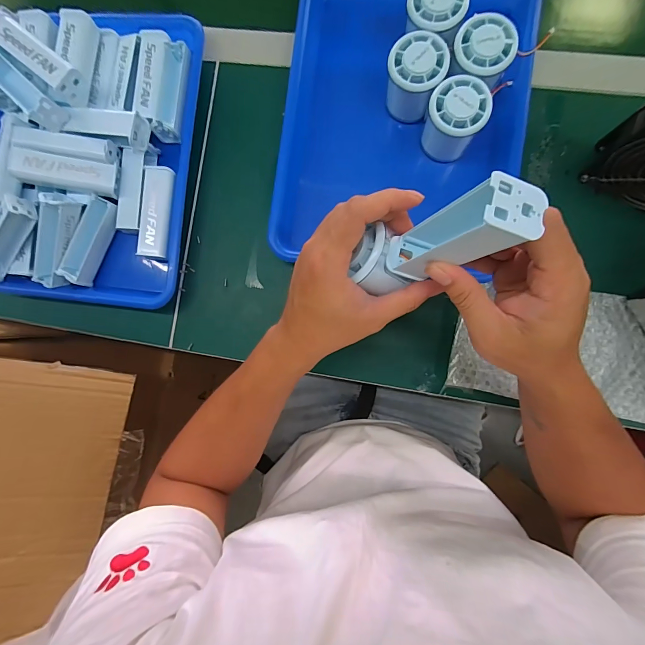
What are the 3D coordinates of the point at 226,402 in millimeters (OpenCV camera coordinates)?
(-88, 74, 312)

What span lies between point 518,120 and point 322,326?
1.020 feet

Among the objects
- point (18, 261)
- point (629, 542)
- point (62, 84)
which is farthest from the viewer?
point (18, 261)

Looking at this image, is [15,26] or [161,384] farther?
[161,384]

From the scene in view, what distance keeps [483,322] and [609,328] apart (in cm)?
23.6

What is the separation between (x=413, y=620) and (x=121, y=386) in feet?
1.142

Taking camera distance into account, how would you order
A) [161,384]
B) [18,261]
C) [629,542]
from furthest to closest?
[161,384] → [18,261] → [629,542]

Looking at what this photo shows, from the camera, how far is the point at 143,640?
186 mm

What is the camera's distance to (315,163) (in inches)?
14.94

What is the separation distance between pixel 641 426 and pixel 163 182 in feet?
1.885

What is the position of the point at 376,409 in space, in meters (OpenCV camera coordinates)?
(0.078, 0.127, 0.494)

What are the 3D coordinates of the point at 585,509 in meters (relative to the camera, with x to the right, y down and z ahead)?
(0.244, 0.174, 0.315)

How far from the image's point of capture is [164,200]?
38.4cm

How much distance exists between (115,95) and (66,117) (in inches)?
2.34

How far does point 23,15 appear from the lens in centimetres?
37.2

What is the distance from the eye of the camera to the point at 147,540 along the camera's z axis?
10.09 inches

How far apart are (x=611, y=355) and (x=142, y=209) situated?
522 mm

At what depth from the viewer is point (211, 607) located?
200mm

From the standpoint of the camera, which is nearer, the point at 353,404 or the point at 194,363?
the point at 353,404

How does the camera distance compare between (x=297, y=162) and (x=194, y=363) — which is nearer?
(x=297, y=162)

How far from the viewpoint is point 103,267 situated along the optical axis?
0.410 m

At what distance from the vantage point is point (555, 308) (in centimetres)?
19.3

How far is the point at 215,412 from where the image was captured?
320 millimetres
